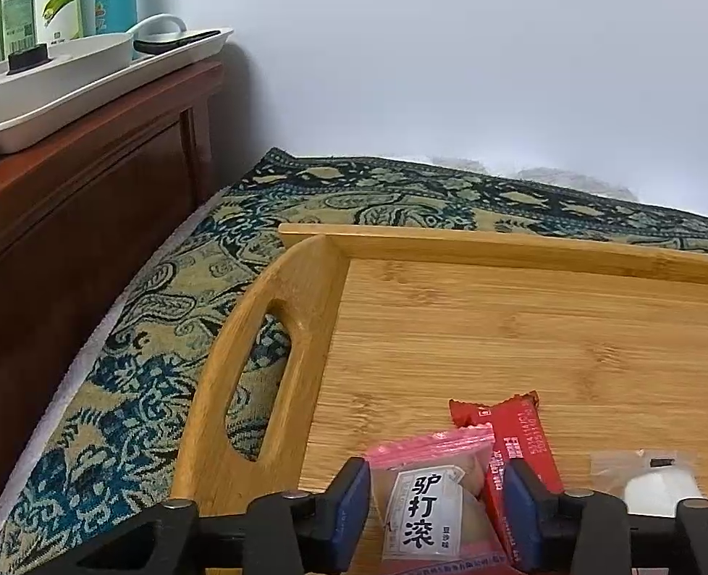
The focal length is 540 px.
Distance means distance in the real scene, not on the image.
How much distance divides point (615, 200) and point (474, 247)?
8.84 inches

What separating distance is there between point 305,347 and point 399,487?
9.4 centimetres

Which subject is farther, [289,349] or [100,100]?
[100,100]

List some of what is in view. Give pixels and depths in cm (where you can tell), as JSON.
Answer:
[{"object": "clear packet", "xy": [648, 487]}, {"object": "red bar", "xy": [515, 453]}, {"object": "pink packet", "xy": [434, 526], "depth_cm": 14.3}, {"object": "wooden tray", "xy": [313, 287], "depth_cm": 26.8}]

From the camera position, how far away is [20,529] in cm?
18.9

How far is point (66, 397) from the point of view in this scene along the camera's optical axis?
0.273 m

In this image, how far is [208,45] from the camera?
44.8 centimetres

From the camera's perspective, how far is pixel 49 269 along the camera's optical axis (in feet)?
0.945

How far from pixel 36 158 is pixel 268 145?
32.4 centimetres

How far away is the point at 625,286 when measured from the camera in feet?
0.935

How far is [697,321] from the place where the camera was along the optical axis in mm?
255

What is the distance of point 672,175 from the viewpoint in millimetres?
471

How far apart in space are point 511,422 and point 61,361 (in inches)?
10.69

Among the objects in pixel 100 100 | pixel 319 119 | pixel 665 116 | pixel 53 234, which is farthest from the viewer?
pixel 319 119

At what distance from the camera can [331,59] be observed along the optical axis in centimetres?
49.9

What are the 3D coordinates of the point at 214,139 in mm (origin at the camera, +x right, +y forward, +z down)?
(-155, 564, -162)

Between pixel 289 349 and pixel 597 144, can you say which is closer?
pixel 289 349

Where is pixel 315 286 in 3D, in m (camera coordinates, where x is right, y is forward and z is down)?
(-0.019, 0.271, -0.001)
